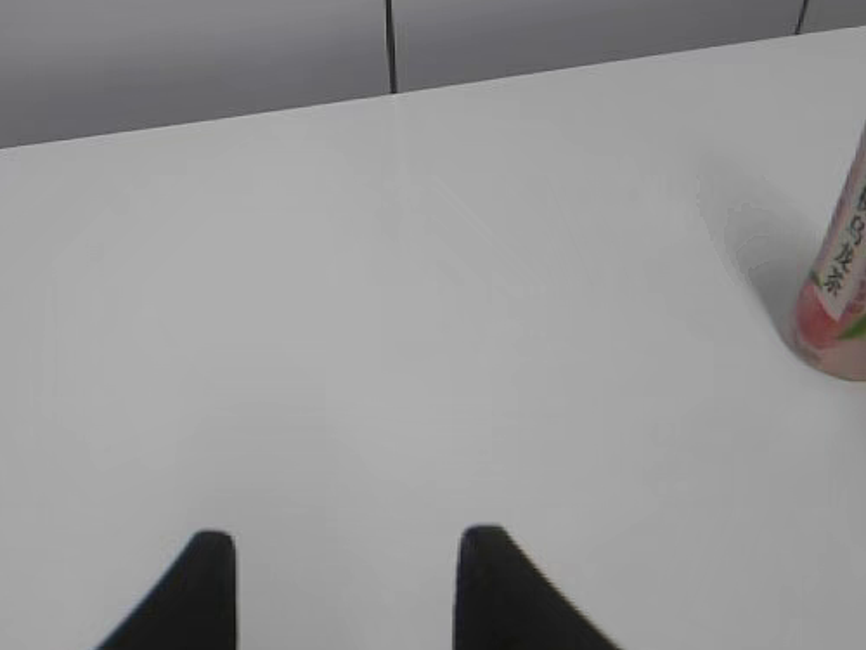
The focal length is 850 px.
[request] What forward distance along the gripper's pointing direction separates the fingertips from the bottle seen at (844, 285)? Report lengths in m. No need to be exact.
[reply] 0.32
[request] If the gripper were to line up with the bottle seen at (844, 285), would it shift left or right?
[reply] right
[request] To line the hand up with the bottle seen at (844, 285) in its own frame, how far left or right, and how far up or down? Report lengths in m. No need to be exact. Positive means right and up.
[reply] [0.26, -0.05]
